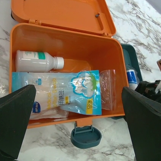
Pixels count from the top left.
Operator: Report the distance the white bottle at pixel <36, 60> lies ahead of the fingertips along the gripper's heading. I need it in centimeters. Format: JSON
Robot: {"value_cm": 13.1}
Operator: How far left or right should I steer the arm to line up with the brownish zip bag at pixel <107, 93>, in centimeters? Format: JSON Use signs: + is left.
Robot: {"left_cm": -5.9}
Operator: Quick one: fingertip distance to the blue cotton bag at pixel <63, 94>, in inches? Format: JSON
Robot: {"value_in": 5.8}
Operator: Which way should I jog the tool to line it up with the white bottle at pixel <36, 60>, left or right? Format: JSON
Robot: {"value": "left"}
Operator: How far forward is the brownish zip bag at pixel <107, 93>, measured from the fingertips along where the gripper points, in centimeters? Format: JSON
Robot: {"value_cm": 9.2}
